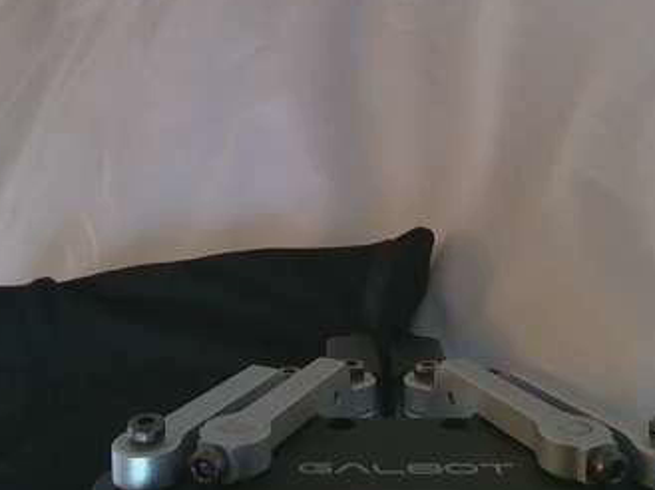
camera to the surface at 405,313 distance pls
Roughly 0.213 m.
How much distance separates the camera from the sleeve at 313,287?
That's 0.233 m.
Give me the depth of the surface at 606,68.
Somewhere near 0.213 m.
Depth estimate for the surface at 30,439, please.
About 0.265 m.
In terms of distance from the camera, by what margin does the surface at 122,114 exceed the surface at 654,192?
Around 0.188 m deeper.
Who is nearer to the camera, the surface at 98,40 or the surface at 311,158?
The surface at 311,158, by the look of it.
